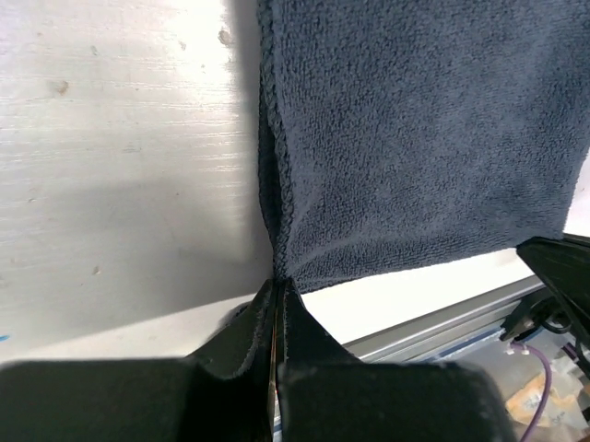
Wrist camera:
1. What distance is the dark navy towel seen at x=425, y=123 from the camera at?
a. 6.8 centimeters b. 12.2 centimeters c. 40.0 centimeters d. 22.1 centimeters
b
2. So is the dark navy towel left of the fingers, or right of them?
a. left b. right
b
